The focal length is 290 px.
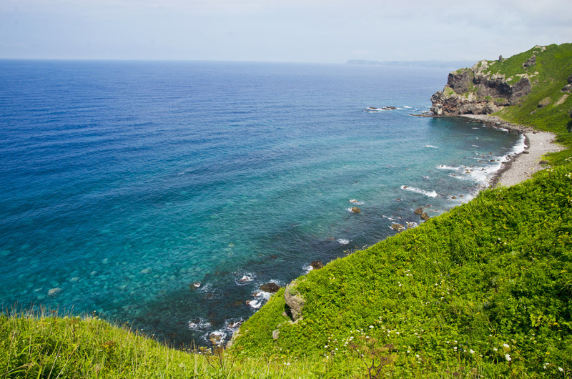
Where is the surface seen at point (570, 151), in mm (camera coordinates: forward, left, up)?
(71625, -71183, 9581)

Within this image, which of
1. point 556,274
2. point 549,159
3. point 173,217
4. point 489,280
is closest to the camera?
point 556,274

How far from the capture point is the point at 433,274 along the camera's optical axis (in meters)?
22.1

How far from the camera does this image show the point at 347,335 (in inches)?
770

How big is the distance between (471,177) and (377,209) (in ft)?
98.9

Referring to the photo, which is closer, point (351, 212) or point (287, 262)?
point (287, 262)

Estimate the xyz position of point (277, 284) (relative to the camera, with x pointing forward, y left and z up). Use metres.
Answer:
(38.06, 1.09, -12.61)

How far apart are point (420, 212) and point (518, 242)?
3383 cm

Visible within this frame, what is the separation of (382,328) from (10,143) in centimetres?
9722

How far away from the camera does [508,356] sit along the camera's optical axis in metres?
13.8

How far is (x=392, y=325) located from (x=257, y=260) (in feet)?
87.0

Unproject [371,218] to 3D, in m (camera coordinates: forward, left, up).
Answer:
(52.47, -15.68, -5.31)

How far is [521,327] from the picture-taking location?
15430mm

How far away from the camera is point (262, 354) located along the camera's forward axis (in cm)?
2019

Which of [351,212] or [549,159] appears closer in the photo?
[351,212]

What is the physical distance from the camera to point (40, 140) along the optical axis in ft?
252

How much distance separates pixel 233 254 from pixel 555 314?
36610 millimetres

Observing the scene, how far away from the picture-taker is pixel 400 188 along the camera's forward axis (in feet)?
210

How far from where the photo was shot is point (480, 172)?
233 feet

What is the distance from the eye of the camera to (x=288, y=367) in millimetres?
15195

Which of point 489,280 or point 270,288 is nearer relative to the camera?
point 489,280

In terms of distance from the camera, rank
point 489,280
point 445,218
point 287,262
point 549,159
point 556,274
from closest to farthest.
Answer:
1. point 556,274
2. point 489,280
3. point 445,218
4. point 287,262
5. point 549,159

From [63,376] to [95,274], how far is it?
34.1 meters
